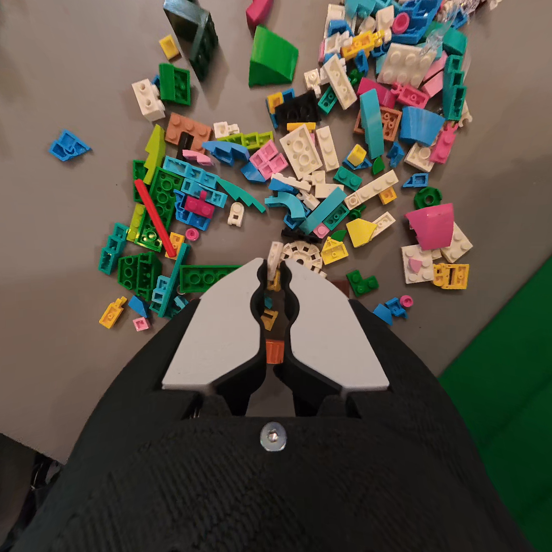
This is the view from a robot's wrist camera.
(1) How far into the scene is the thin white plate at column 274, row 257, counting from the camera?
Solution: 14 centimeters.
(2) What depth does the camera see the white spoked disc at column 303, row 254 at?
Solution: 15 centimeters.
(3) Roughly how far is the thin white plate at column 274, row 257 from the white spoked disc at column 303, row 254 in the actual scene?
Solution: 2 centimeters.
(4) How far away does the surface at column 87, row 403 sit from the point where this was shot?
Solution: 17 centimeters.
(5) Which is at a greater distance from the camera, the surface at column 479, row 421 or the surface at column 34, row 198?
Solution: The surface at column 34, row 198.
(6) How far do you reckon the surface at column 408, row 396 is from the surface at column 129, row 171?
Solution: 18 centimeters.
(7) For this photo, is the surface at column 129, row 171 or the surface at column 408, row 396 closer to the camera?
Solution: The surface at column 408, row 396.
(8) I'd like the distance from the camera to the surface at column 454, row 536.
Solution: 4 centimeters.
